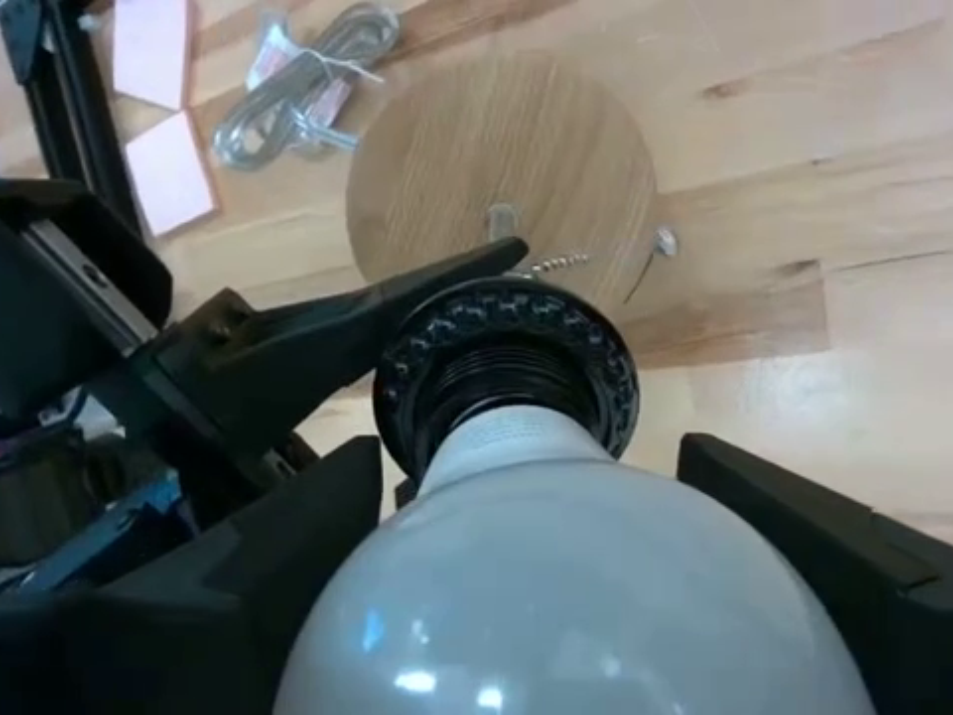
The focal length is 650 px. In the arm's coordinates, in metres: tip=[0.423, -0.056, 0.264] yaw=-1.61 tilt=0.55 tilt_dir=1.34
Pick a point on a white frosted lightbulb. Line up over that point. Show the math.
White frosted lightbulb: pixel (543, 567)
Going straight down, the gripper lands at: (778, 279)
Error right in the image: about 0.020 m (as if seen from straight overhead; perspective puts the point's pixel left of the landing spot)
Error up in the image: about 0.012 m (as if seen from straight overhead; perspective puts the point's pixel below the landing spot)
Image right, in the arm's axes = (cos(yaw), sin(yaw)) = (cos(-1.61), sin(-1.61)) = (-0.039, -0.999)
Image up, in the arm's axes = (-sin(yaw), cos(yaw)) = (0.999, -0.039)
Move = error right * image right + error up * image up = 0.020 * (-0.039, -0.999) + 0.012 * (0.999, -0.039) = (0.011, -0.020) m
Goal = tip + move = (0.423, -0.056) + (0.011, -0.020) = (0.434, -0.076) m
Length of the move = sqrt(0.011^2 + (-0.020)^2) = 0.023 m
Lined up before the move (within 0.02 m)? 0.023 >= 0.02, so no
